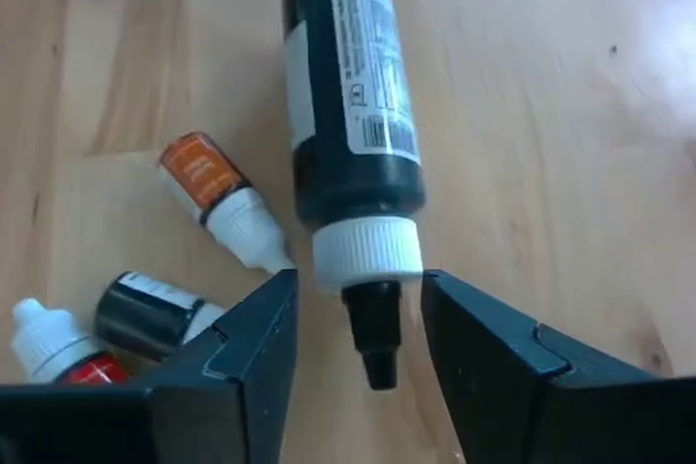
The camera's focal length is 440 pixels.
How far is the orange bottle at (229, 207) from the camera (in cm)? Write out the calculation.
Real size ≈ 1.7 cm
Opposite edges: (206, 229), (252, 187)
Size in the image = √((252 − 206)² + (229 − 187)²) = 62 px
Distance from the camera = focal length × real size ÷ size in the image = 440 × 1.7 ÷ 62 = 12.1 cm
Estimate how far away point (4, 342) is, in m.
0.12
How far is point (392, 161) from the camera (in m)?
0.10
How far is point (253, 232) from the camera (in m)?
0.12
